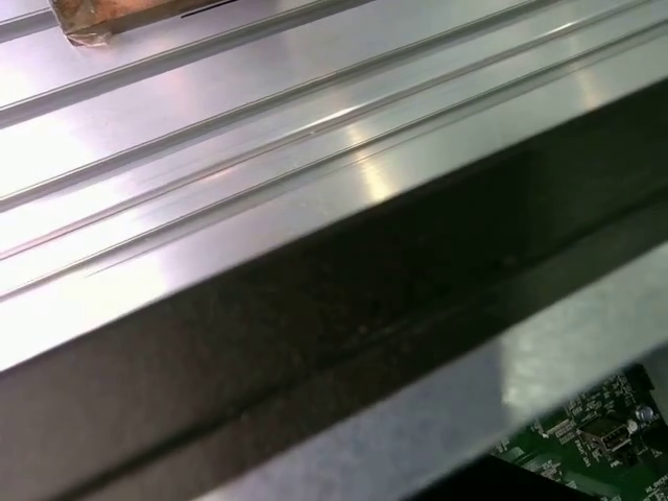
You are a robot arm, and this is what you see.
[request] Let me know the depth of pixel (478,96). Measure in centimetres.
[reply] From the viewpoint of this photo, pixel (478,96) is 22.0cm away.
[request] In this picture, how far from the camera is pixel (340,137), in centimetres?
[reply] Judging by eye, pixel (340,137) is 20.7cm from the camera.
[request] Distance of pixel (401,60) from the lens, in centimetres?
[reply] Pixel (401,60) sits 21.7cm from the camera.
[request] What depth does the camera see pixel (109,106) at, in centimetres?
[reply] The distance from the camera to pixel (109,106) is 19.3cm.
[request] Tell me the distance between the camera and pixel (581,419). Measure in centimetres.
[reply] The distance from the camera to pixel (581,419) is 18.9cm.
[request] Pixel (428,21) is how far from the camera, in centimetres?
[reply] From the viewpoint of this photo, pixel (428,21) is 22.2cm away.
